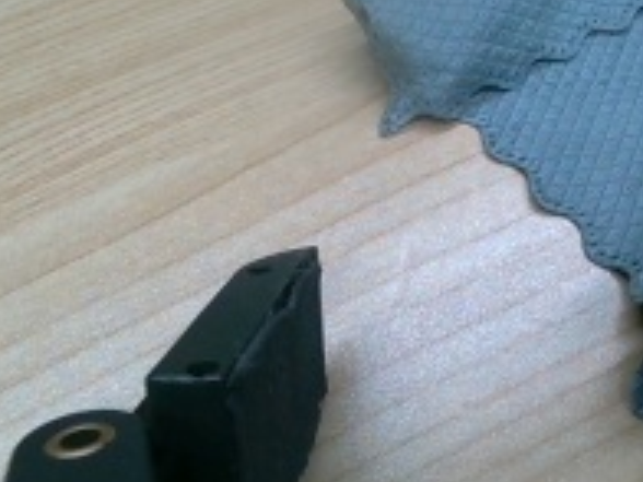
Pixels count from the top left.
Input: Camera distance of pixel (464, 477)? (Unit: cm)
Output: 9.7cm
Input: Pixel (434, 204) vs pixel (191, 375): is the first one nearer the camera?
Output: no
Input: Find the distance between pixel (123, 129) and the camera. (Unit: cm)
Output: 14.2cm
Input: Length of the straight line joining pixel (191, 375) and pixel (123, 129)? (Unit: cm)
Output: 8.5cm
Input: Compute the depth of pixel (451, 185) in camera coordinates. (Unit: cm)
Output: 12.4cm
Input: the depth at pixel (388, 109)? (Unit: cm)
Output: 13.5cm
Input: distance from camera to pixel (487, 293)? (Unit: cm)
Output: 11.2cm
